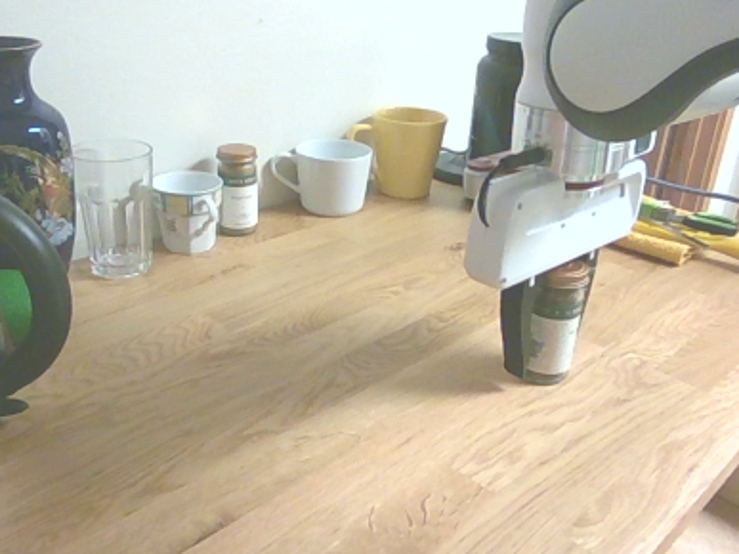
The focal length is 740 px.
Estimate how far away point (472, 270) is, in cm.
55.7
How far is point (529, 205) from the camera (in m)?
0.539
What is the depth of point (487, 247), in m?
0.540
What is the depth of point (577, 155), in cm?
54.1
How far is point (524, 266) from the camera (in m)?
0.558
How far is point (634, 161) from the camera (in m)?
0.603
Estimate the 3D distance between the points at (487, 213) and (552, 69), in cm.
12.7
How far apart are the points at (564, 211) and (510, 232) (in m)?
0.071
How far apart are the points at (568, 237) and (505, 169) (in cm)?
9.9
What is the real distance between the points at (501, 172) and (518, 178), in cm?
1.7
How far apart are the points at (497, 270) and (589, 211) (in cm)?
11.5
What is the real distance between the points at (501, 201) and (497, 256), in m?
0.040
